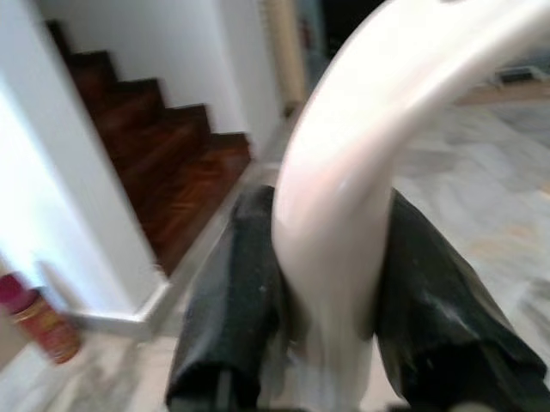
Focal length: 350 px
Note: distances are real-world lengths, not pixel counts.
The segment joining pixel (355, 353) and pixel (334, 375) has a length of 0.8 cm.
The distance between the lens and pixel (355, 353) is 7.2 cm.
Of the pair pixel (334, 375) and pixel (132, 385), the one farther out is pixel (132, 385).
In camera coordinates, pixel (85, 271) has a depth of 92.5 cm.
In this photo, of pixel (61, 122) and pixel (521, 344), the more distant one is pixel (61, 122).
